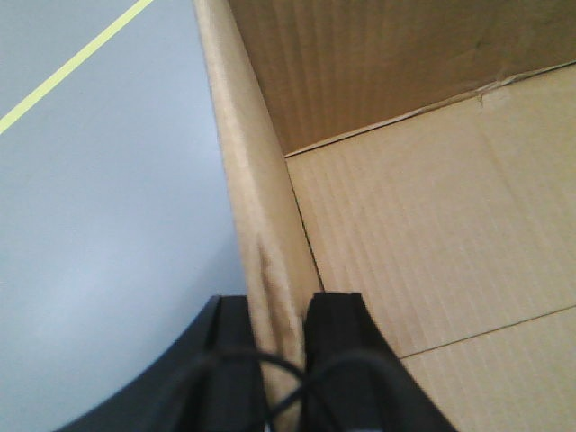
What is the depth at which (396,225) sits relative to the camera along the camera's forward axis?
0.30 meters

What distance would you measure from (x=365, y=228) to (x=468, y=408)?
0.12m

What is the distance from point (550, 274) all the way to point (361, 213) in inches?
4.73

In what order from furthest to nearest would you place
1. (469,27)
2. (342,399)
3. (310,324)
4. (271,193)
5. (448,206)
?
(448,206)
(469,27)
(271,193)
(310,324)
(342,399)

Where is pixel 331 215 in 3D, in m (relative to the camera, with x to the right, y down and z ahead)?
(0.037, 0.014, 0.309)

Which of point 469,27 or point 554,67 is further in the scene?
point 554,67

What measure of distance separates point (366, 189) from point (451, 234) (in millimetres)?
62

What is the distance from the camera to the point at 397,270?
0.29 m

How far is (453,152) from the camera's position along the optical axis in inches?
12.32

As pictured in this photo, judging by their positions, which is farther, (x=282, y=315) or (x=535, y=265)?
(x=535, y=265)

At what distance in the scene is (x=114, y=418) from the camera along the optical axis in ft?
0.21

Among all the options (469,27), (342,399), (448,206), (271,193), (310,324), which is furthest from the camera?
(448,206)

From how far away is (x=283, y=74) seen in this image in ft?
0.80

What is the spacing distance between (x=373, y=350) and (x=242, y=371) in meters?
0.03

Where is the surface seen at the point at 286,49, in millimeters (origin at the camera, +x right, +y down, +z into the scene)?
(4, -74, 226)

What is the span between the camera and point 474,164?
30.9 centimetres

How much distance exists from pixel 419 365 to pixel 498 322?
0.05m

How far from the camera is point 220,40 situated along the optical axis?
0.413 feet

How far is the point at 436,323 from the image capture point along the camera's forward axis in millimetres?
277

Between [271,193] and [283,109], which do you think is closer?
[271,193]

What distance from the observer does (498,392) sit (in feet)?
0.85

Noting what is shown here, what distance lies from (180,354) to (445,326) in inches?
9.20

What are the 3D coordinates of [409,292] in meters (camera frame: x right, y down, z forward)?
(0.084, 0.062, 0.285)
